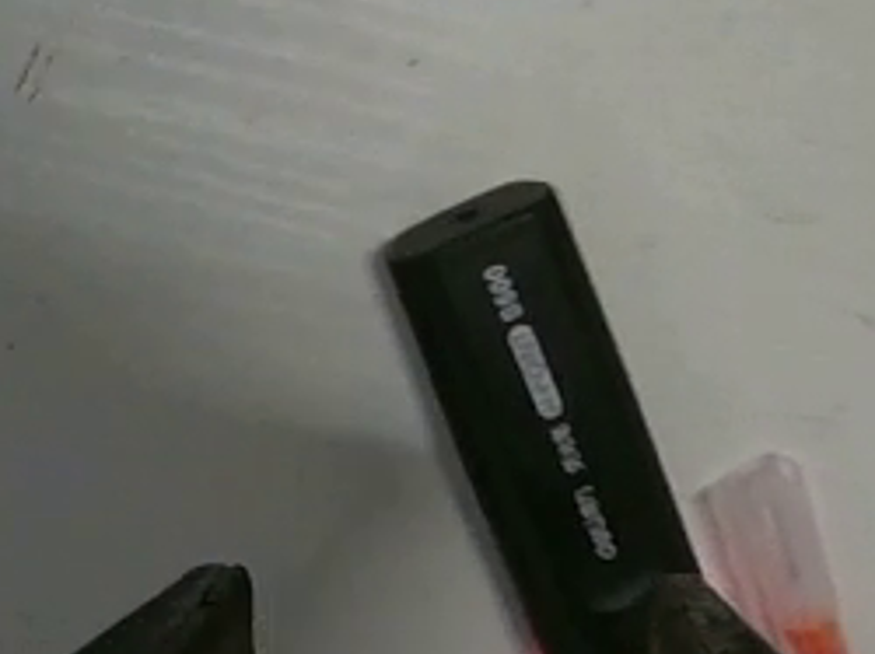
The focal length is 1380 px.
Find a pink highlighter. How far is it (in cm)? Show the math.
Location: (544, 424)
Endpoints: (489, 532), (658, 466)
Size in pixels = √((658 - 489)² + (532 - 466)²) = 181 px
True size ≈ 2.6 cm
Distance = focal length · true size / size in pixels = 1380 · 2.6 / 181 = 19.8 cm
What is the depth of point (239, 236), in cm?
17.4
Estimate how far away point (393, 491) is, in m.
0.198
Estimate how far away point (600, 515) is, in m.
0.195
